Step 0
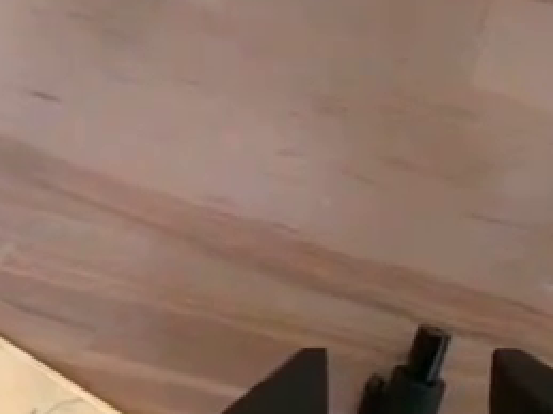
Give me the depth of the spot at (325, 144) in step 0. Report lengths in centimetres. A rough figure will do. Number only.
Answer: 13
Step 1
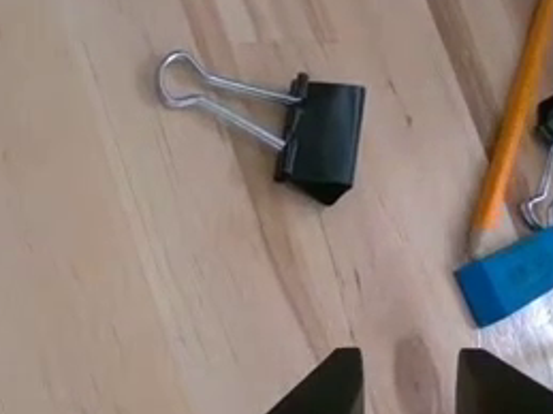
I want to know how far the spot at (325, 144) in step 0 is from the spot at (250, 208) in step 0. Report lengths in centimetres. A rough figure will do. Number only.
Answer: 2
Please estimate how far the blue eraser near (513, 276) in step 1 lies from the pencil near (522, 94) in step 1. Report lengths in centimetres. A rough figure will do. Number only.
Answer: 8
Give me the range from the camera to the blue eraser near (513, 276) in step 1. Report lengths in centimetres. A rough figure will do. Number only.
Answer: 21
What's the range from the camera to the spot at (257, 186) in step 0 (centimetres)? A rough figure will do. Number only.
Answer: 13
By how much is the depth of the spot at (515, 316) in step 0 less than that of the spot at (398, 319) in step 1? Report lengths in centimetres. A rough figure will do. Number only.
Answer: 7
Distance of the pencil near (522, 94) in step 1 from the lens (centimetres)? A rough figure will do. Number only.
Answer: 25
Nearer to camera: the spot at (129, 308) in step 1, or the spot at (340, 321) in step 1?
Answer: spot at (129, 308) in step 1
